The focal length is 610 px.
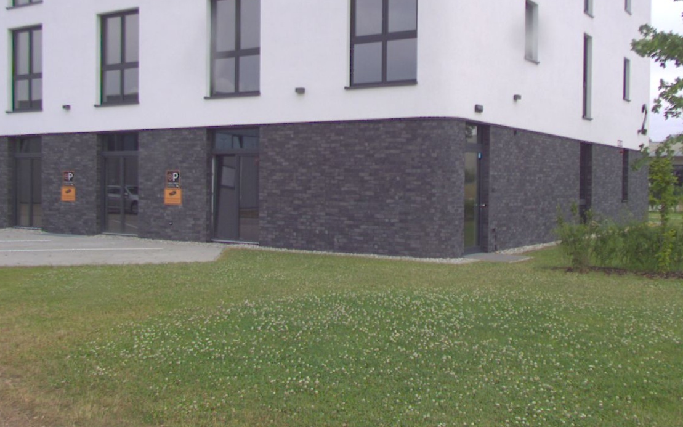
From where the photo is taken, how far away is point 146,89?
16662mm

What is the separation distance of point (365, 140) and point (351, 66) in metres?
1.70

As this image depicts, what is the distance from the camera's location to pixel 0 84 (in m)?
19.9

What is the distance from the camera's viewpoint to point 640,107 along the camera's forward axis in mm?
23506

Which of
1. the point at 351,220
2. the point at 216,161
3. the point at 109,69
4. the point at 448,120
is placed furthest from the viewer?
the point at 109,69

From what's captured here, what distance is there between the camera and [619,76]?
69.9 feet

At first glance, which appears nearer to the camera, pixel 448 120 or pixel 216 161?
pixel 448 120

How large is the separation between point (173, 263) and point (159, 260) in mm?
535

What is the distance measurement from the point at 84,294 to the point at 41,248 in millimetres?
7172

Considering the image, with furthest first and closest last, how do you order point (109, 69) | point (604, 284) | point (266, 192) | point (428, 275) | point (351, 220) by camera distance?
point (109, 69)
point (266, 192)
point (351, 220)
point (428, 275)
point (604, 284)

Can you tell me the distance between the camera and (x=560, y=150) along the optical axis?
17097 mm

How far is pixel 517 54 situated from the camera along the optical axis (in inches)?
579

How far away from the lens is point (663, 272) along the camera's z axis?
31.6 ft

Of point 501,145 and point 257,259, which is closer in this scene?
point 257,259

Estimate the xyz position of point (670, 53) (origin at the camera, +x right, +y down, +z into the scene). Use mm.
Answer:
(6060, -2858, 10925)

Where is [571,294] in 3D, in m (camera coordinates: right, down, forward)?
(3.02, 1.03, 7.97)

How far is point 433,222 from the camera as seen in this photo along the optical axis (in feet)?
41.6

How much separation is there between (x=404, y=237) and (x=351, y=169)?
75.3 inches

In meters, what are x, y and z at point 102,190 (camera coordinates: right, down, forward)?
(-6.81, -0.65, 17.89)

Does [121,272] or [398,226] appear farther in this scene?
[398,226]

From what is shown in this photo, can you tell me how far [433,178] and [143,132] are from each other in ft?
27.6

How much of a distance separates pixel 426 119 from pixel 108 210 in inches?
406

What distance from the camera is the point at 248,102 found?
14947 mm
